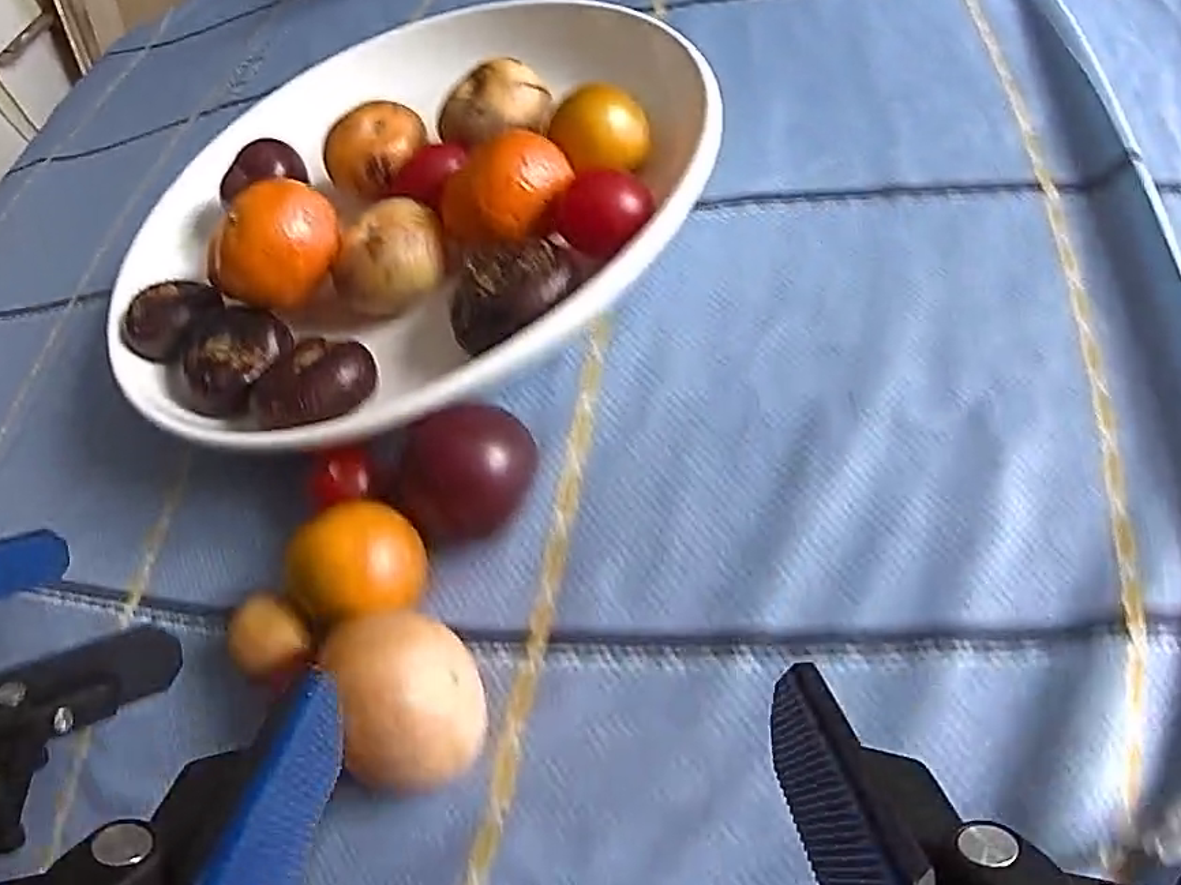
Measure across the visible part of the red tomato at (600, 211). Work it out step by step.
True span ≈ 2.9 cm
Endpoints: (571, 245), (632, 175)
Span in pixels = √((632 − 571)² + (245 − 175)²) = 93 px
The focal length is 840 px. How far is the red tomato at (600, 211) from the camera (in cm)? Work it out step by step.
Depth = focal length × true span / span in pixels = 840 × 2.9 / 93 = 26.2 cm
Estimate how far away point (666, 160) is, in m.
0.28
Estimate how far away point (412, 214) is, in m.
0.28
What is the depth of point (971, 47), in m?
0.30
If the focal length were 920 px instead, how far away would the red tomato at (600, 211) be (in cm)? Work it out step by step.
Depth = focal length × true span / span in pixels = 920 × 2.9 / 93 = 28.7 cm
